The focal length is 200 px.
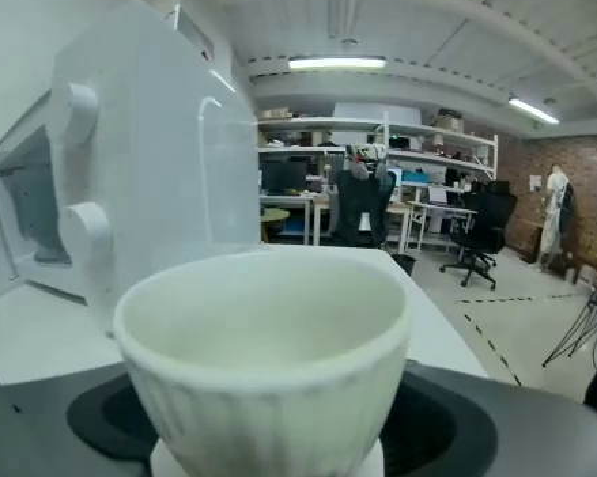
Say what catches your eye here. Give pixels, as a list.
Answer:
- cup [269,364]

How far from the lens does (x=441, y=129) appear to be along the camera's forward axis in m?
2.938

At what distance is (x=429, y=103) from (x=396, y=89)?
29.02 inches

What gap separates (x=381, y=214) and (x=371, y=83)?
3045 mm

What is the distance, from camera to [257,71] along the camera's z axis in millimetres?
3004

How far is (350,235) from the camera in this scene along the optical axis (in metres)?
2.033

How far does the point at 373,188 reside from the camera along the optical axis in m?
1.803

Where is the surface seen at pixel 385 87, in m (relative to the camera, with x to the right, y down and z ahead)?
(1.665, -2.799, 3.359)

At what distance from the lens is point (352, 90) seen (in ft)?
11.212

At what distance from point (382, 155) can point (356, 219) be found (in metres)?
0.611

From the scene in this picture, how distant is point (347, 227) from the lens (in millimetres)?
2015

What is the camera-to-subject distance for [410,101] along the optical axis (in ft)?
11.398

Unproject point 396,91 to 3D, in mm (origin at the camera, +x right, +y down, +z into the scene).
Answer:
(1874, -2742, 3369)

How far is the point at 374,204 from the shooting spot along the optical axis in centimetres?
187.8
